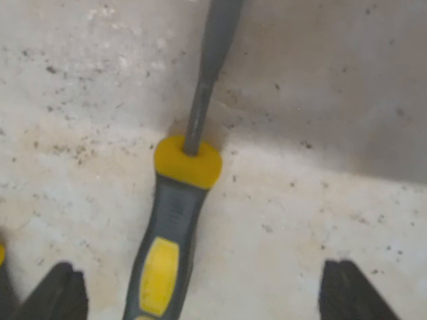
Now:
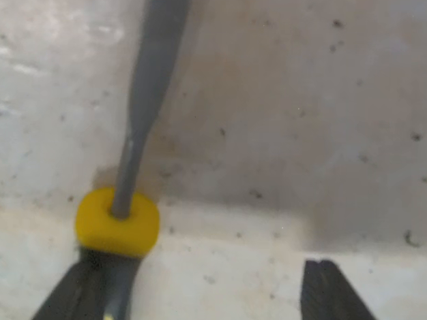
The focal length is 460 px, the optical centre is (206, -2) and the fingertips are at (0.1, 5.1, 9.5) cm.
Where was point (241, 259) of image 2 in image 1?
[295, 208]
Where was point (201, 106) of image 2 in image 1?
[259, 63]
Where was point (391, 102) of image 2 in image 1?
[421, 59]
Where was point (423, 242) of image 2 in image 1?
out of view
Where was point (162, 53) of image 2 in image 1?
[228, 11]
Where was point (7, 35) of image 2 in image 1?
[109, 4]
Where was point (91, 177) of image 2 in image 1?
[168, 127]
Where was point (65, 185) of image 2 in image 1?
[147, 134]
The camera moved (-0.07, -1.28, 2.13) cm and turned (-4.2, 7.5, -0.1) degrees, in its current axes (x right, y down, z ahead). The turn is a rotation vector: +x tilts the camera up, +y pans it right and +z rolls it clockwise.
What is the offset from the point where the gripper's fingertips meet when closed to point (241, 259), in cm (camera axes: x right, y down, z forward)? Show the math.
In image 1: (295, 208)
Lens distortion: small
With the camera's turn undone = (295, 208) rotated by (4.2, -7.5, 0.1) degrees = (232, 166)
Shift in y = 166 - 259 = -93 px
Pixels from centre = 166 - (-2) = 168 px
Depth = (focal length · move down - pixels from centre · move ahead) / shift = (460 · (-1.28) - 168 · 2.13) / (-93) = (-588.8 - 357.84) / (-93) = -946.64 / (-93) = 10.2 cm
Right of the camera ≈ 0.8 cm
Down from the camera ≈ 5.4 cm
From the fingertips = (right, down, depth) - fingertips = (0.8, 5.4, 10.2) - (0.1, 5.1, 9.5) = (0.7, 0.3, 0.7) cm
Between the fingers? yes
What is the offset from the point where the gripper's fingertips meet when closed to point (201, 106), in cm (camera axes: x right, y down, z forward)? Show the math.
In image 1: (259, 63)
Lens distortion: small
With the camera's turn undone = (259, 63) rotated by (4.2, -7.5, 0.1) degrees = (198, 29)
Shift in y = 29 - 106 = -77 px
Pixels from centre = 29 - (-2) = 31 px
Depth = (focal length · move down - pixels from centre · move ahead) / shift = (460 · (-1.28) - 31 · 2.13) / (-77) = (-588.8 - 66.03) / (-77) = -654.83 / (-77) = 8.5 cm
Right of the camera = (x - centre x) · depth / focal length = (201 - 206) · 8.5 / 460 = -0.1 cm
Down from the camera = (y - centre y) · depth / focal length = (106 - (-2)) · 8.5 / 460 = 2.0 cm
From the fingertips = (right, down, depth) - fingertips = (-0.1, 2.0, 8.5) - (0.1, 5.1, 9.5) = (-0.2, -3.1, -1.0) cm
Between the fingers? no
